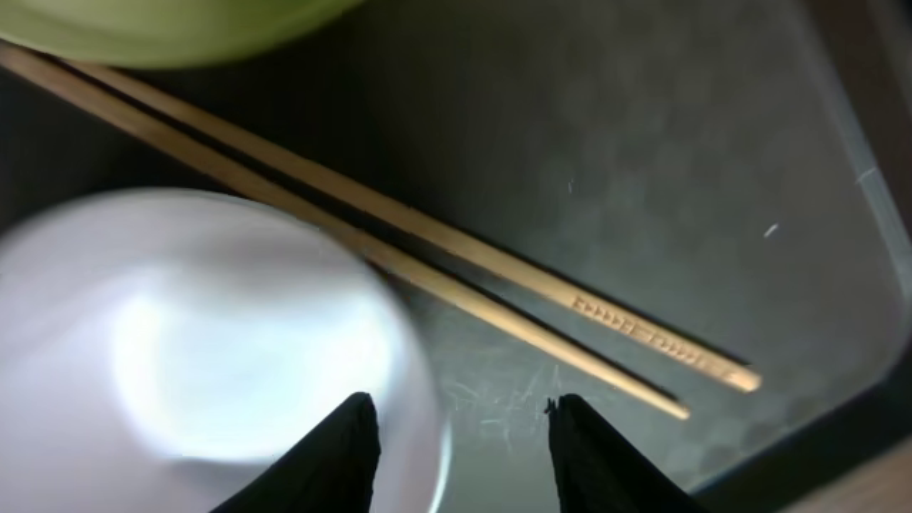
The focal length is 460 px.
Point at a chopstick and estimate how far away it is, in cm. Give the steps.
Location: (416, 223)
Edges: (81, 63), (758, 386)
Apparent size = √((758 − 81)² + (386 − 63)²) = 750 px
True size ≈ 24.2 cm
Depth = focal length × true size ÷ apparent size = 460 × 24.2 ÷ 750 = 14.8 cm
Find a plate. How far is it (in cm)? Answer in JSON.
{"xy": [201, 322], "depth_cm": 14.6}
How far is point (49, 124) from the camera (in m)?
0.139
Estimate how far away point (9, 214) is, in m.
0.144
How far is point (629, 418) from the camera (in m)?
0.163
